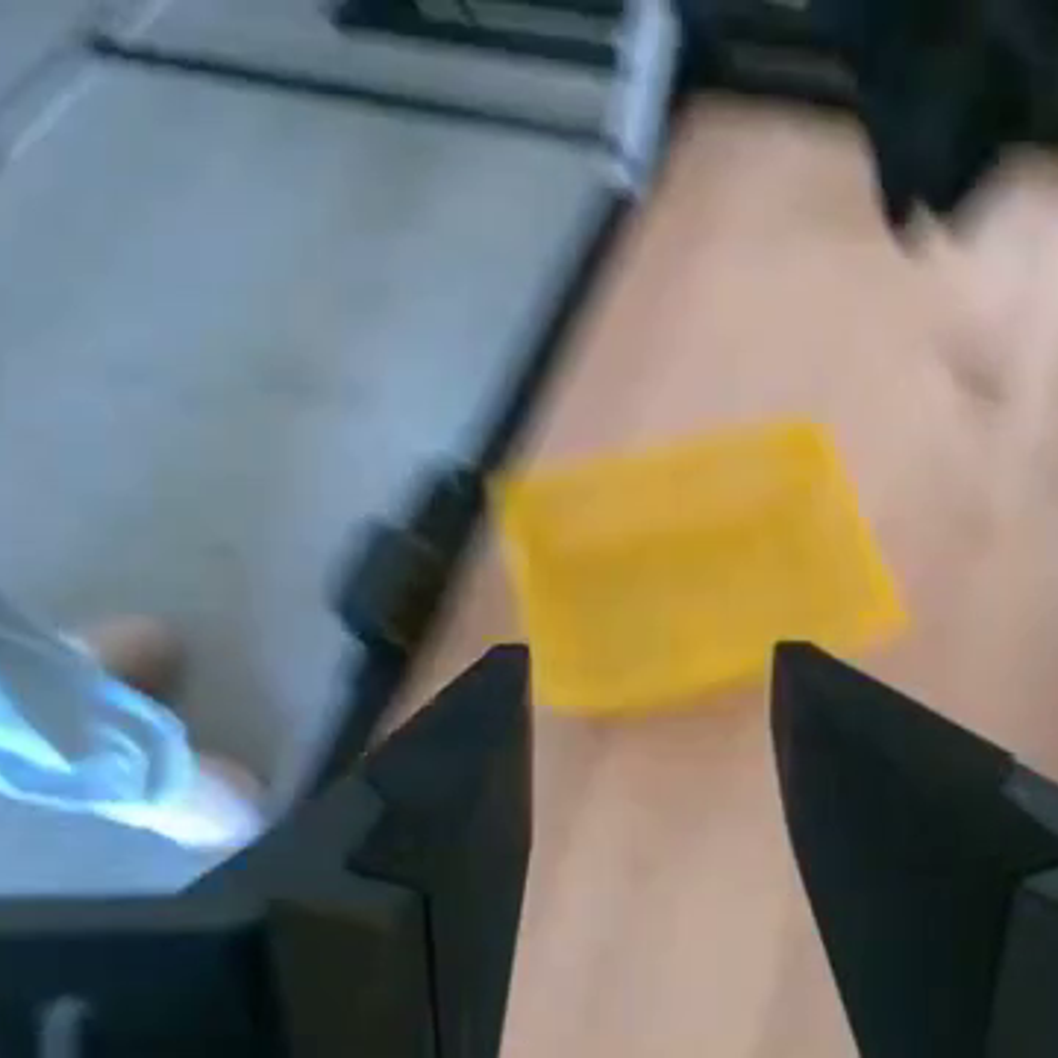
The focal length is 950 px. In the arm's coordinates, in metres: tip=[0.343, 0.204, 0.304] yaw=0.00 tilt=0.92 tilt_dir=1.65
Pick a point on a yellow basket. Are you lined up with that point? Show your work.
Yellow basket: at (689, 548)
Spot straight below the gripper: (683, 991)
Error right in the picture ≈ 0.013 m
Error up in the picture ≈ 0.199 m
Picture right, in the arm's axes = (cos(yaw), sin(yaw)) = (cos(0.00), sin(0.00)) = (1.000, 0.000)
Picture up, in the arm's axes = (-sin(yaw), cos(yaw)) = (0.000, 1.000)
Move = error right * picture right + error up * picture up = 0.013 * (1.000, 0.000) + 0.199 * (0.000, 1.000) = (0.013, 0.199) m
New position = tip + move = (0.343, 0.204) + (0.013, 0.199) = (0.356, 0.403) m
Distance to move = sqrt(0.013^2 + 0.199^2) = 0.199 m
Lined up (within 0.02 m)? 0.199 >= 0.02, so no
